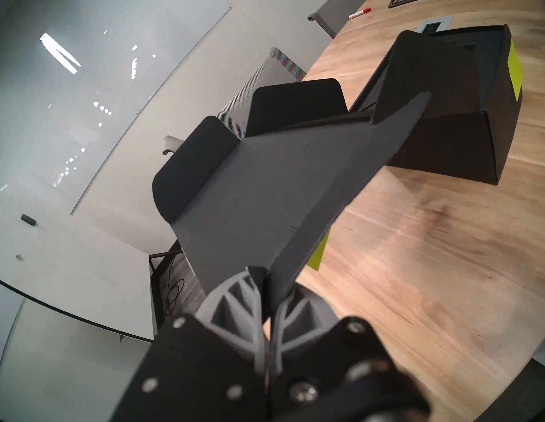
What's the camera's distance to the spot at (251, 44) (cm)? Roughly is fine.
about 248 cm
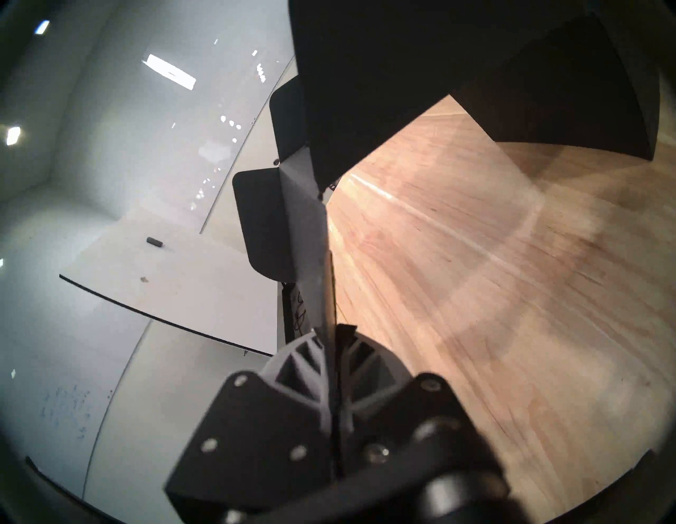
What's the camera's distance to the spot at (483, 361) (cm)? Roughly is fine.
about 24 cm
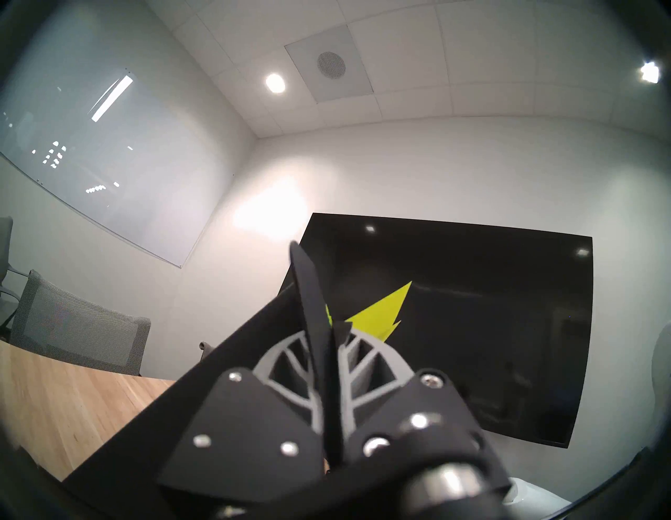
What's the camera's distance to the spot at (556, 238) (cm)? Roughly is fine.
about 110 cm
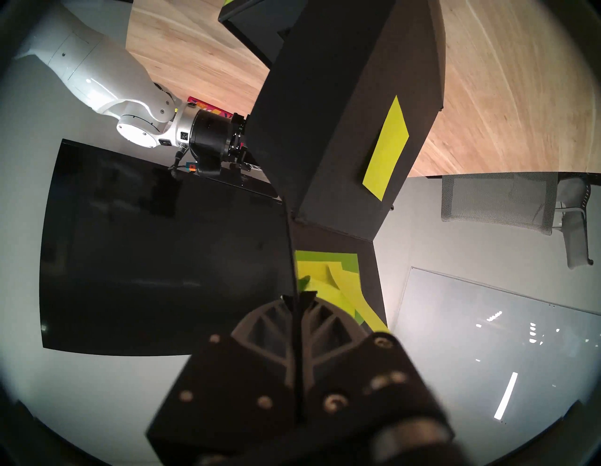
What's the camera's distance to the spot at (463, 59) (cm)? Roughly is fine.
about 33 cm
